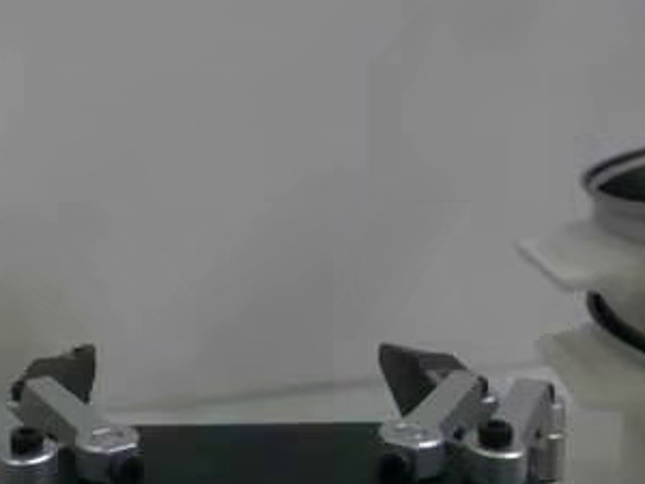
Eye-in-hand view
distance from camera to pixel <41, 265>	26.8 inches
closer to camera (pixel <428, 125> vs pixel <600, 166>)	pixel <600, 166>
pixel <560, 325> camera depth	28.1 inches
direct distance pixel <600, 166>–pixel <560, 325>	11.7 inches
